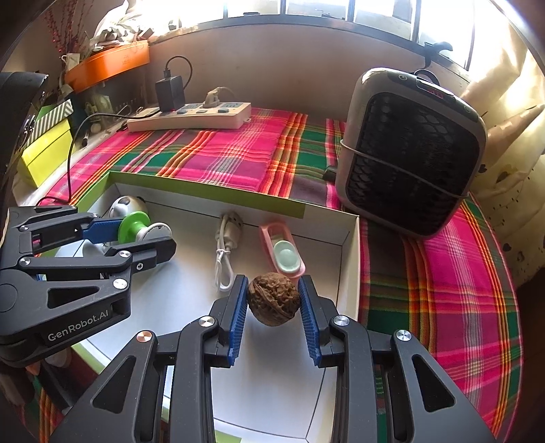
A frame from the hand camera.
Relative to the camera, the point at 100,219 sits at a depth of 11.6 centimetres.
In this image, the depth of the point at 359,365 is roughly 5.3 centimetres.
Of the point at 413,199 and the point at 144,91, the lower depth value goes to the point at 413,199.
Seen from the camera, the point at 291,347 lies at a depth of 11.0 centimetres.
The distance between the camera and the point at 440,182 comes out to 11.4 centimetres.
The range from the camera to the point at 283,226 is 14.2 centimetres.
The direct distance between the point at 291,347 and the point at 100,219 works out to 15.7 centimetres.
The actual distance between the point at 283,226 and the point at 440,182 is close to 12.4 centimetres.
